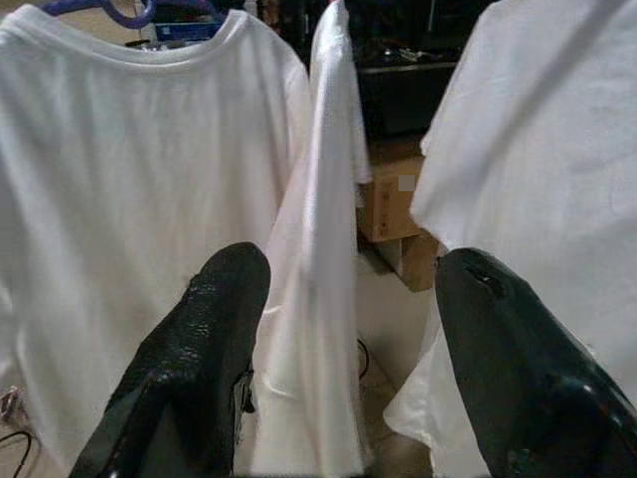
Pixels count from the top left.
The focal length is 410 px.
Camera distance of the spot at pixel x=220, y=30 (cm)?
33.4 cm or so.

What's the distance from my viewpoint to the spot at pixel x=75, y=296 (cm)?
Its depth is about 31.9 cm.

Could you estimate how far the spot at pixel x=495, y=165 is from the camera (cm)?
The depth is 39.5 cm.

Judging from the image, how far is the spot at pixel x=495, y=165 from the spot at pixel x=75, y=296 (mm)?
Somewhere around 391 mm.

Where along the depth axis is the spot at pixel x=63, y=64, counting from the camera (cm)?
27.6 cm, roughly.

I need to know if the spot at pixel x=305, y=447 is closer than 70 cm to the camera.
yes

